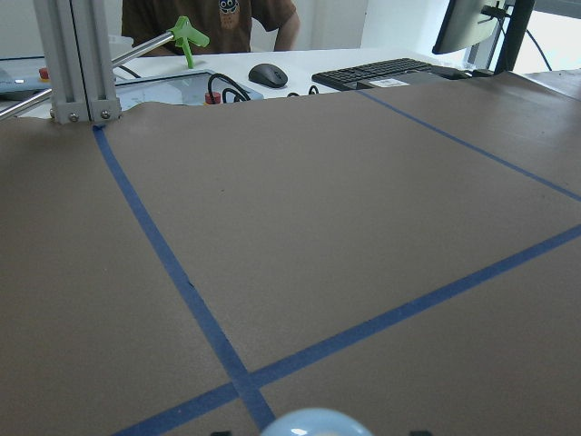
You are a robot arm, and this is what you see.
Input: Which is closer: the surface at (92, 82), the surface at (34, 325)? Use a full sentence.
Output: Of the surface at (92, 82) and the surface at (34, 325), nearest the camera position is the surface at (34, 325).
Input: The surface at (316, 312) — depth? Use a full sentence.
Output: Measured from the camera, the surface at (316, 312) is 26.2 cm away.
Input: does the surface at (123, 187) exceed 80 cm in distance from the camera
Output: no
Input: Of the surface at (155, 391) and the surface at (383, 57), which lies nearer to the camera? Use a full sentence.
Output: In the depth comparison of the surface at (155, 391) and the surface at (383, 57), the closer one is the surface at (155, 391).
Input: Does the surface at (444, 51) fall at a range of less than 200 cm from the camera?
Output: yes
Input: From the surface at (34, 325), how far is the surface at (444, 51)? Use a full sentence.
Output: As the crow flies, the surface at (34, 325) to the surface at (444, 51) is 85.1 cm.
